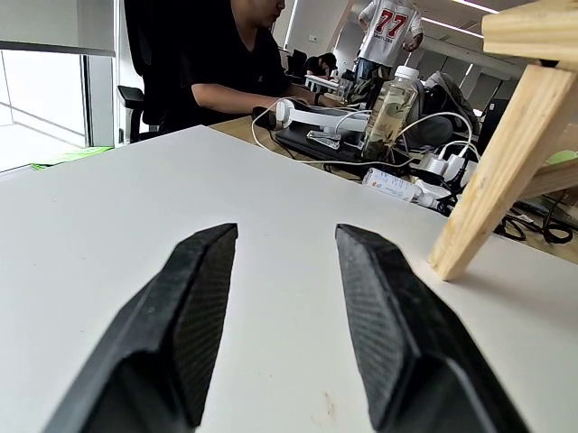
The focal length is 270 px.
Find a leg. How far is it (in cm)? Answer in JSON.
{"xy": [543, 104], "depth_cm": 21.3}
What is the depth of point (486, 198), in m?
0.262
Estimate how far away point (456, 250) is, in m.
0.294
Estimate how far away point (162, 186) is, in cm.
32.6
